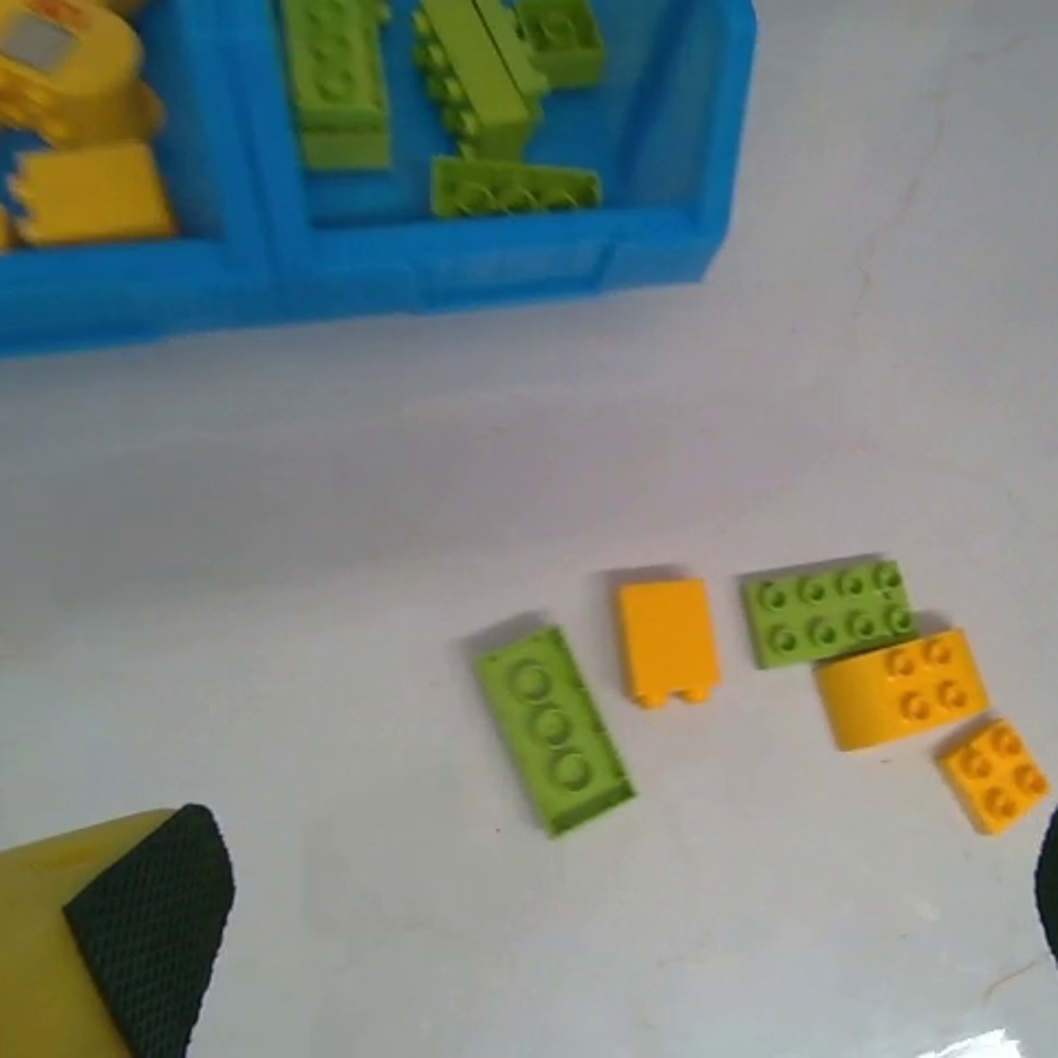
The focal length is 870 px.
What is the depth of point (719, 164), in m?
0.288
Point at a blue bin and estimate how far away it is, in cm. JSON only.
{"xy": [133, 298], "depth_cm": 26.0}
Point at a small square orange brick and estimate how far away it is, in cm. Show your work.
Location: (995, 772)
Endpoints: (967, 734), (1019, 815)
Size in pixels = √((1019 − 967)² + (815 − 734)²) = 96 px
Real size ≈ 3.3 cm
Distance from the camera = focal length × real size ÷ size in pixels = 870 × 3.3 ÷ 96 = 29.9 cm
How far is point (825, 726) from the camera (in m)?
0.318
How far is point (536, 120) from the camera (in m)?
0.349
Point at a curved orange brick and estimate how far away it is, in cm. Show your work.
Location: (902, 691)
Endpoints: (824, 711), (977, 667)
Size in pixels = √((977 − 824)² + (711 − 667)²) = 159 px
Real size ≈ 6.1 cm
Distance from the camera = focal length × real size ÷ size in pixels = 870 × 6.1 ÷ 159 = 33.4 cm
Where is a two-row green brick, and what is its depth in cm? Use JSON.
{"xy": [829, 611], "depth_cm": 32.2}
